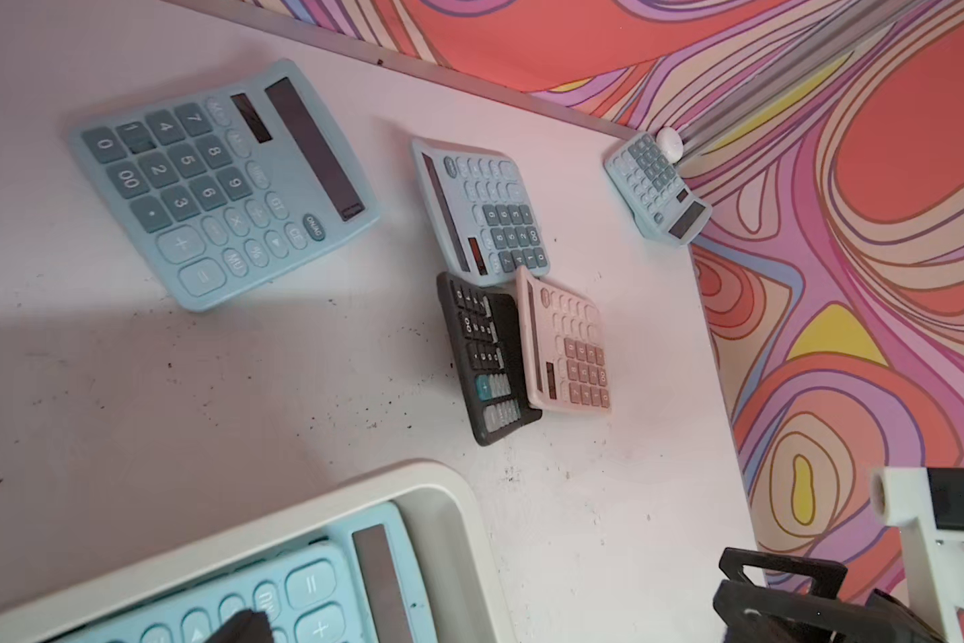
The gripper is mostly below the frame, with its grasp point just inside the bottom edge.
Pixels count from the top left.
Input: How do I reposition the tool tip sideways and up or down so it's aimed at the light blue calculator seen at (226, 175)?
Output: left 7.7in, up 2.7in
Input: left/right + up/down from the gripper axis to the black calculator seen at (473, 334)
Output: left 1.4in, down 1.2in
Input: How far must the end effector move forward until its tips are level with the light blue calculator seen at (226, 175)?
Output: ~10.3in
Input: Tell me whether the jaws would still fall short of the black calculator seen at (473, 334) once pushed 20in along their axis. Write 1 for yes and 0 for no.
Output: 0
